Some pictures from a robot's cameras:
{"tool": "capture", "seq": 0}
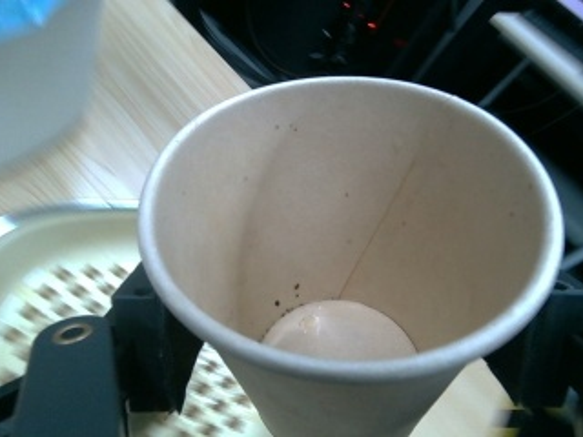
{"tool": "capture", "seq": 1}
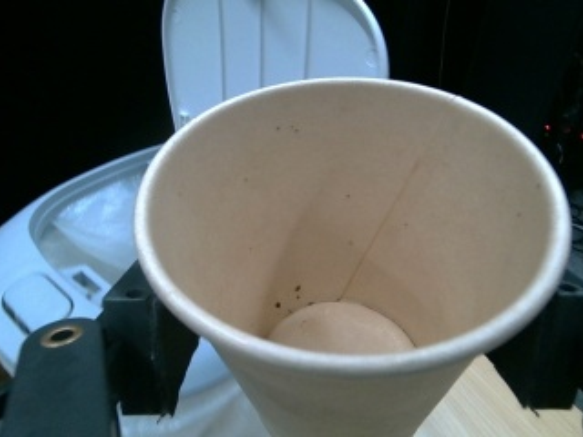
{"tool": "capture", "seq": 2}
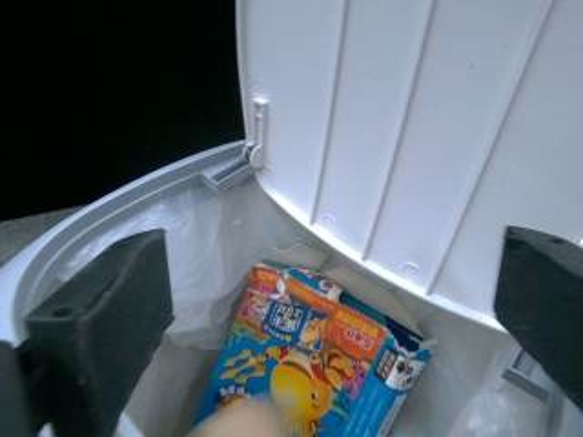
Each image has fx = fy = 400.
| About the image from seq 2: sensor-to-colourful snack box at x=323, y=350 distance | 9 in. |
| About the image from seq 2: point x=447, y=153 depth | 5 in. |
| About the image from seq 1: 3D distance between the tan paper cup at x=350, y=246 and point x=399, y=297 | 1 in. |
